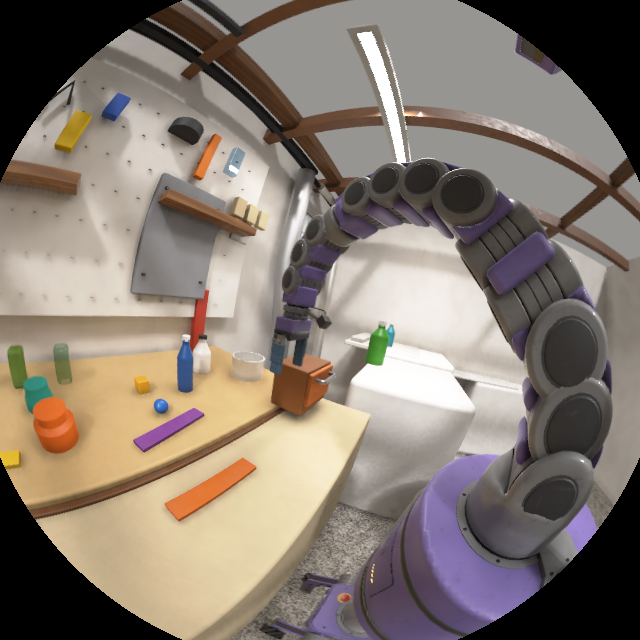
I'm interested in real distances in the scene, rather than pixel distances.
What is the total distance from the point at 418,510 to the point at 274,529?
302mm

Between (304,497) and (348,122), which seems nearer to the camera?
(304,497)

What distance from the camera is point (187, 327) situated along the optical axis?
1.14 metres

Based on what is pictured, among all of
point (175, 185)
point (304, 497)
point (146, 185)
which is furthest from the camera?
point (175, 185)

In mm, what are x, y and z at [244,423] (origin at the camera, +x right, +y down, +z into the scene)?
(-246, 337, 597)

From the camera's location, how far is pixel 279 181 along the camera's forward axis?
1553mm

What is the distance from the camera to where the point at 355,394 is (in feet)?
3.33

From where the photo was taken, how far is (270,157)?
4.452 ft

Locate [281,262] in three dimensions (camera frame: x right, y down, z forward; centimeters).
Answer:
(-32.3, -48.3, 169.9)

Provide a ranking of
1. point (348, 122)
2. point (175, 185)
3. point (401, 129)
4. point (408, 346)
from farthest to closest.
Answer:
1. point (408, 346)
2. point (348, 122)
3. point (401, 129)
4. point (175, 185)

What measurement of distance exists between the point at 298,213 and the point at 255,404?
156.3cm

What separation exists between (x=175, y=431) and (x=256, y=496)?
28.4cm

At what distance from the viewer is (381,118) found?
2.772 feet

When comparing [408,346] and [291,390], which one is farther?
[408,346]

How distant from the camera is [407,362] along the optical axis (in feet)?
5.23

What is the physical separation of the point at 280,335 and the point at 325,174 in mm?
1986

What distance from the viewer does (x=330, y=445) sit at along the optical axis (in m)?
0.61

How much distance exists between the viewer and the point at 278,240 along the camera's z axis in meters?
1.77

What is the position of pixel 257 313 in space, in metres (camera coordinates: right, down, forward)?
(-0.535, -0.056, 1.743)

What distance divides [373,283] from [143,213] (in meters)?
2.24

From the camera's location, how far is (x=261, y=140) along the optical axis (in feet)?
3.94

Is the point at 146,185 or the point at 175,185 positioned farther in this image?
the point at 175,185

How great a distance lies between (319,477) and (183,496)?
347 mm
